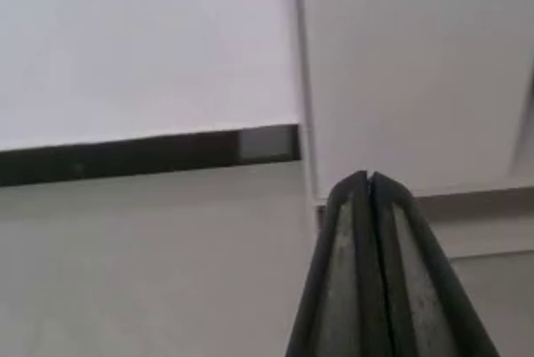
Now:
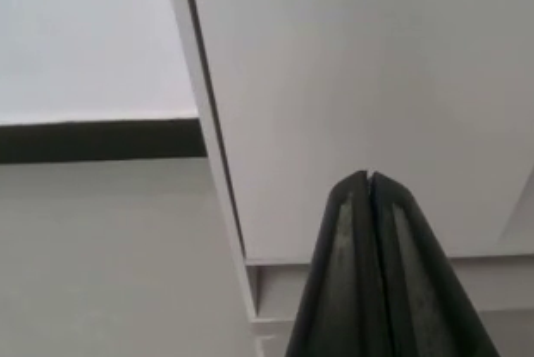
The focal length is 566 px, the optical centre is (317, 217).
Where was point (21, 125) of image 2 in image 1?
[121, 140]
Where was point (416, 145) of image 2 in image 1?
[441, 85]
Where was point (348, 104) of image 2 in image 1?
[394, 54]
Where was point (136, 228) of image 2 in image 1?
[216, 213]
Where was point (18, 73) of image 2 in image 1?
[123, 95]
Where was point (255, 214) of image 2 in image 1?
[328, 154]
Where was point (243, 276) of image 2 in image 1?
[315, 218]
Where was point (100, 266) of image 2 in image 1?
[190, 242]
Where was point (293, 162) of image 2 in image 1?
[357, 105]
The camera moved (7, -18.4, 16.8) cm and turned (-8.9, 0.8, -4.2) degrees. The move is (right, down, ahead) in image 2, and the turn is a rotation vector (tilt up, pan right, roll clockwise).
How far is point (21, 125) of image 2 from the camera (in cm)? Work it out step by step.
In image 1: (121, 140)
Lens distortion: small
With the camera's turn undone = (121, 140) rotated by (8.9, -0.8, 4.2) degrees = (115, 32)
Disparity in x = 115 − 21 = 94 px
Pixels from centre = 115 − 317 = -202 px
Depth = (focal length × move right − pixels from centre × move ahead) ÷ disparity = (566 × 7 − (-202) × 16.8) ÷ 94 = (3962 − (-3393.6)) ÷ 94 = 7355.6 ÷ 94 = 78.3 cm
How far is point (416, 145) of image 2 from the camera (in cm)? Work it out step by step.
In image 1: (441, 85)
Lens distortion: small
With the camera's turn undone = (441, 85) rotated by (8.9, -0.8, 4.2) degrees = (452, -1)
Disparity in y = -1 − 145 = -146 px
Pixels from centre = -1 − 217 = -218 px
Depth = (focal length × move down − pixels from centre × move ahead) ÷ disparity = (566 × (-18.4) − (-218) × 16.8) ÷ (-146) = (-10414.4 − (-3662.4)) ÷ (-146) = -6752 ÷ (-146) = 46.2 cm
